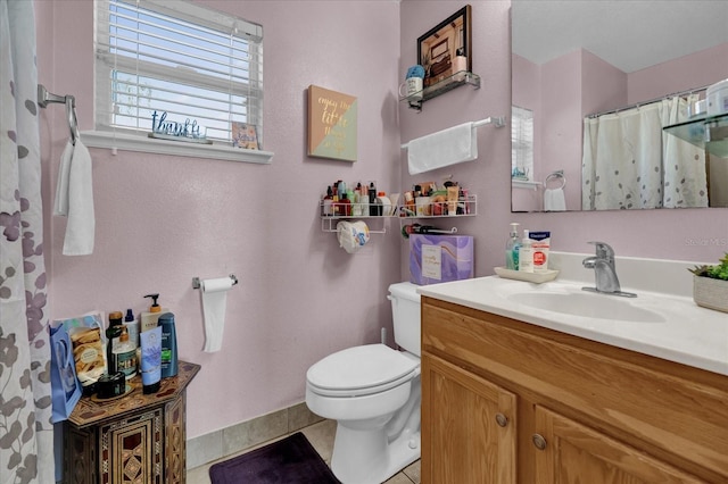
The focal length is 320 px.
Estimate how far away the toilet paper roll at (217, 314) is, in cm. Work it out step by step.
Opposite edges: (218, 278), (204, 352)
Actual size ~ 34.1 cm
Apparent size = sqrt((218 - 204)**2 + (352 - 278)**2) = 75 px
Depth = focal length * actual size / apparent size = 320 * 34.1 / 75 = 145.5 cm
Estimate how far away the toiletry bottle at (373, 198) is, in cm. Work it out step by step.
Opposite edges: (371, 181), (373, 216)
Actual size ~ 19.6 cm
Apparent size = sqrt((373 - 371)**2 + (216 - 181)**2) = 35 px
Depth = focal length * actual size / apparent size = 320 * 19.6 / 35 = 179.2 cm
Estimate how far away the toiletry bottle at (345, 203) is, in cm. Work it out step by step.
Opposite edges: (345, 192), (345, 216)
Actual size ~ 13.0 cm
Apparent size = 216 - 192 = 24 px
Depth = focal length * actual size / apparent size = 320 * 13.0 / 24 = 173.3 cm
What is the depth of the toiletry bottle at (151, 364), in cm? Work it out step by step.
Opposite edges: (151, 329), (150, 394)
Actual size ~ 22.5 cm
Apparent size = sqrt((151 - 150)**2 + (394 - 329)**2) = 65 px
Depth = focal length * actual size / apparent size = 320 * 22.5 / 65 = 110.8 cm
